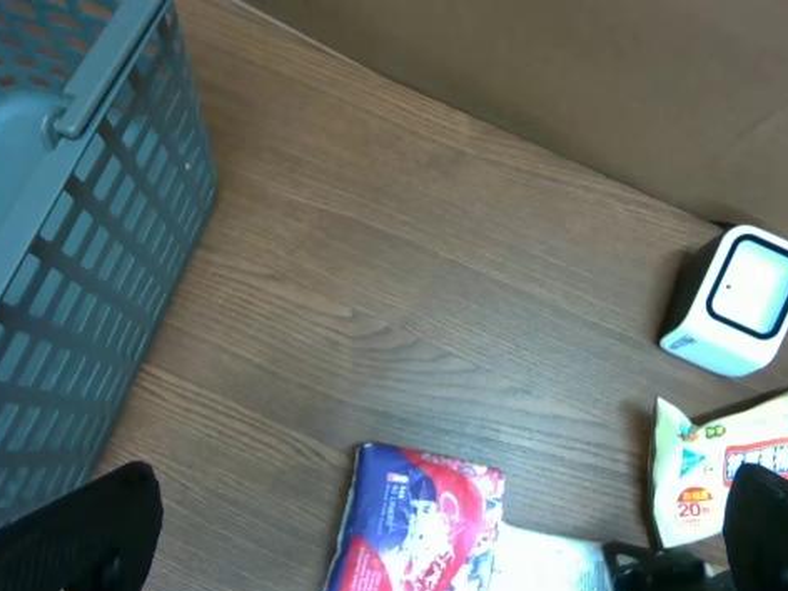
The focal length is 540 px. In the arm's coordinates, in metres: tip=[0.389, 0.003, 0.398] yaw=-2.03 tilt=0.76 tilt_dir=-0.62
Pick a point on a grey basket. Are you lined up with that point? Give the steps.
Grey basket: at (59, 176)
Where the gripper would land if lowered vertically: (362, 471)
Offset right in the picture ≈ -0.154 m
Offset up in the picture ≈ 0.131 m
Picture right, in the arm's axes = (cos(yaw), sin(yaw)) = (cos(-2.03), sin(-2.03)) = (-0.443, -0.896)
Picture up, in the arm's axes = (-sin(yaw), cos(yaw)) = (0.896, -0.443)
Move = offset right * picture right + offset up * picture up = -0.154 * (-0.443, -0.896) + 0.131 * (0.896, -0.443) = (0.186, 0.080) m
Target = tip + move = (0.389, 0.003) + (0.186, 0.080) = (0.575, 0.083) m
Length of the move = sqrt(0.186^2 + 0.080^2) = 0.202 m
Lined up (within 0.02 m)? 0.202 >= 0.02, so no
